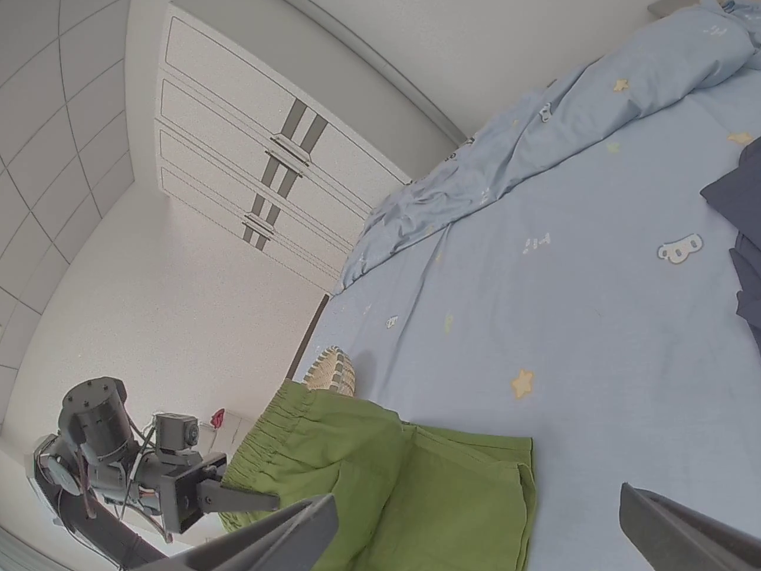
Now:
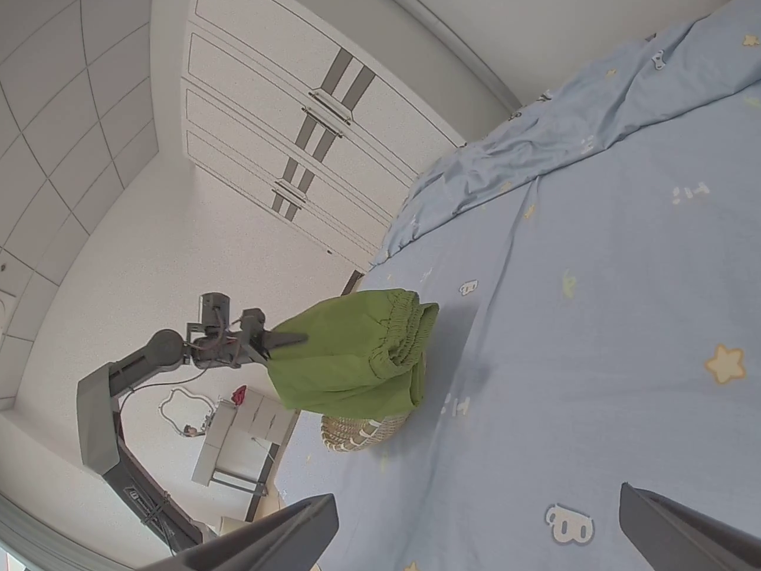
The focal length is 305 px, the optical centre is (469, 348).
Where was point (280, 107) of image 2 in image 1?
[246, 149]
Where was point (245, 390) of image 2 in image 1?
[223, 413]
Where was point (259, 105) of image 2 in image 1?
[227, 147]
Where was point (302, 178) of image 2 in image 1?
[269, 212]
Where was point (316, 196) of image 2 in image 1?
[283, 229]
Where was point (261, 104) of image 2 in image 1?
[228, 146]
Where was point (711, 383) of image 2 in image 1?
[511, 397]
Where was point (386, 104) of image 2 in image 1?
[340, 148]
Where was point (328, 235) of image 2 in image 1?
[296, 263]
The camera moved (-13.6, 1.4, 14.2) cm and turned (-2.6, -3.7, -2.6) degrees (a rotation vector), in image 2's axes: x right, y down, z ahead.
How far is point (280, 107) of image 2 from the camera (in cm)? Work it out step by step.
Same point in image 1: (246, 149)
Lens distortion: too large to triangulate
Estimated depth ≈ 110.7 cm
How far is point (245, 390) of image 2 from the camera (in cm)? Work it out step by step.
Same point in image 1: (223, 413)
Lens distortion: too large to triangulate
Estimated depth ≈ 261.4 cm
